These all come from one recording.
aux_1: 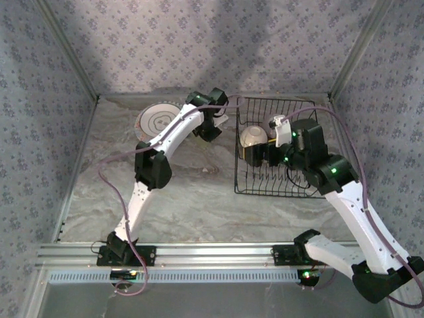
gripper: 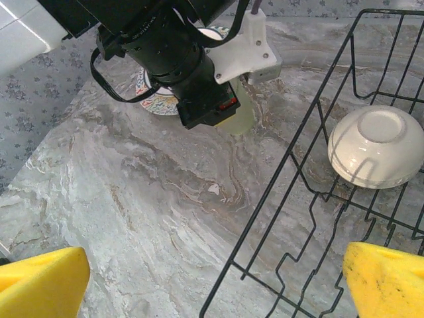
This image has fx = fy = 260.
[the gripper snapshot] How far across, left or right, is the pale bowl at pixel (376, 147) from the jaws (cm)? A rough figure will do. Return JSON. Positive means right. {"right_cm": 19}
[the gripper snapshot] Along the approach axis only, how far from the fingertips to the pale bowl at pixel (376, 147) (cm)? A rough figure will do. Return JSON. {"value_cm": 21}
